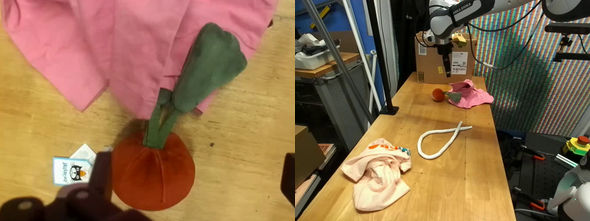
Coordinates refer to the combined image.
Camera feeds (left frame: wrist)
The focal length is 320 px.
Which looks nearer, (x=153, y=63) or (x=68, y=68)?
(x=153, y=63)

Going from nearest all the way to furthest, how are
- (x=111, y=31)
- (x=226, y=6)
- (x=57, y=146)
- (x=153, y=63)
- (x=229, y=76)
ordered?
(x=153, y=63)
(x=111, y=31)
(x=229, y=76)
(x=226, y=6)
(x=57, y=146)

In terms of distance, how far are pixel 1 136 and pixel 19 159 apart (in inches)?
1.25

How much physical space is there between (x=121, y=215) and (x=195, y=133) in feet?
0.822

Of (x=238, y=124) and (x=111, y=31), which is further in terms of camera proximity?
(x=238, y=124)

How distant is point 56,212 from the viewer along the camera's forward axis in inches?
4.37

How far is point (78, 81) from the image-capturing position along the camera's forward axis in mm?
324

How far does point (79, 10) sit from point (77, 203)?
18.1cm

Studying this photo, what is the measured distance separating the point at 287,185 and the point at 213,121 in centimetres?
18.1

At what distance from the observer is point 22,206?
103mm

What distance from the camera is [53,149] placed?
35.0 centimetres

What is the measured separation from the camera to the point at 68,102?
1.122 feet

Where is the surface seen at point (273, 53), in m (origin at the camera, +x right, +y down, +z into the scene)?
(0.125, -0.056, 0.324)

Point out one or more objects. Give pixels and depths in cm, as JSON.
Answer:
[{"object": "pink shirt", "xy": [128, 25], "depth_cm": 22.6}, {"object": "paper tag", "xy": [71, 173], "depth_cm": 35.1}, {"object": "turnip toy", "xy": [153, 176], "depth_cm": 27.9}]

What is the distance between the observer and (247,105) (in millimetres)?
332

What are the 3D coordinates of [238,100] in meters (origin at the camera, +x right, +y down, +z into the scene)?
(0.094, -0.011, 0.332)

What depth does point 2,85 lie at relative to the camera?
1.131 ft

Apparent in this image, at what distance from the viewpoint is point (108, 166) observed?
5.47 inches
